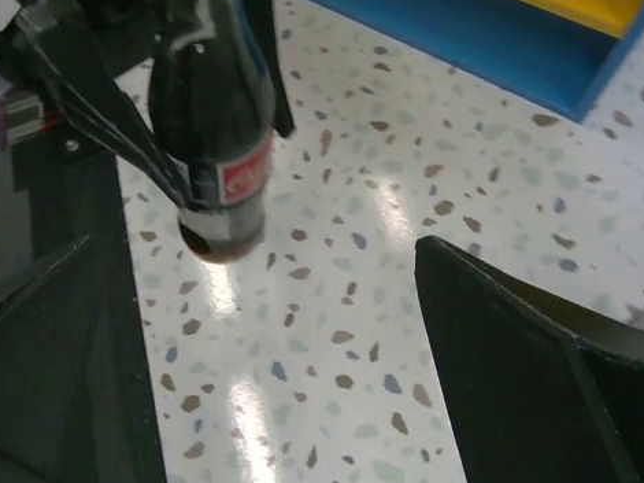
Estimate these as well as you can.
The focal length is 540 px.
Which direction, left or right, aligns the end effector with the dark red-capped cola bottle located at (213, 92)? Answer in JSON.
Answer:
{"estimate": "left"}
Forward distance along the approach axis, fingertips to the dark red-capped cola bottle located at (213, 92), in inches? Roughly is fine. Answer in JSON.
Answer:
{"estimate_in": 3}
